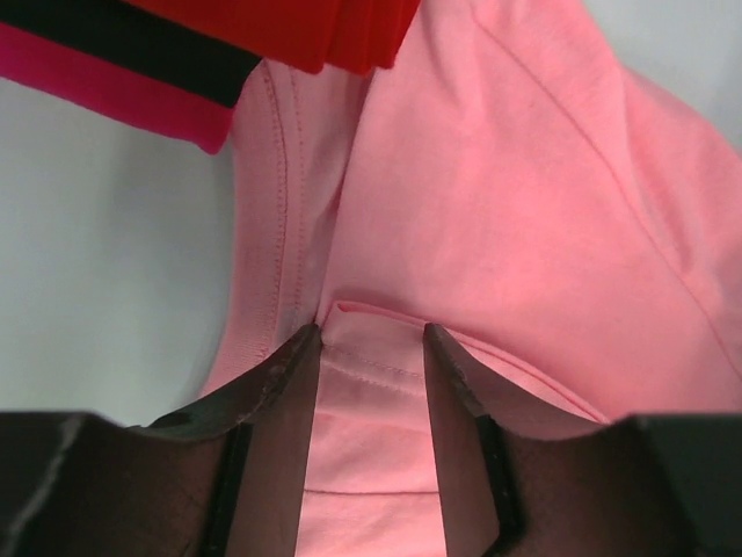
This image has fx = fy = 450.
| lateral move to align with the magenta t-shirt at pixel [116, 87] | Left: 57 mm |
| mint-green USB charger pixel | No mint-green USB charger in view |
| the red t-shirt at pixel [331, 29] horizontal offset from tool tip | Left: 6 mm |
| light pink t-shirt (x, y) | [522, 209] |
